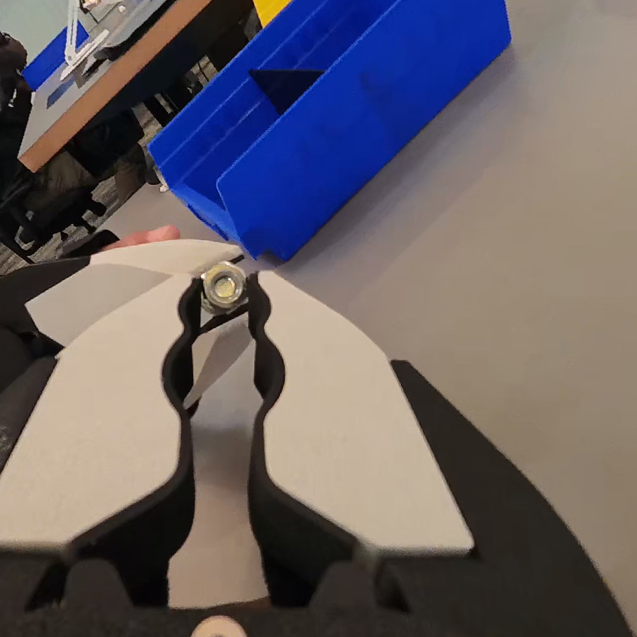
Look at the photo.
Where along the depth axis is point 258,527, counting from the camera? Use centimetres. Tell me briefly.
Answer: Around 7.6 cm.
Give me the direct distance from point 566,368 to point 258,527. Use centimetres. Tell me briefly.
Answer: My estimate is 21.6 cm.
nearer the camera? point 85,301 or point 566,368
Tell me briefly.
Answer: Closer: point 85,301
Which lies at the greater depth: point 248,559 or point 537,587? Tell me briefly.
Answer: Point 248,559, by depth.
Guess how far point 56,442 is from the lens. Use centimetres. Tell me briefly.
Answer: Estimated at 7.0 cm.
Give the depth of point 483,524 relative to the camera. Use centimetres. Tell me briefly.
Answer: Maybe 7.1 cm.
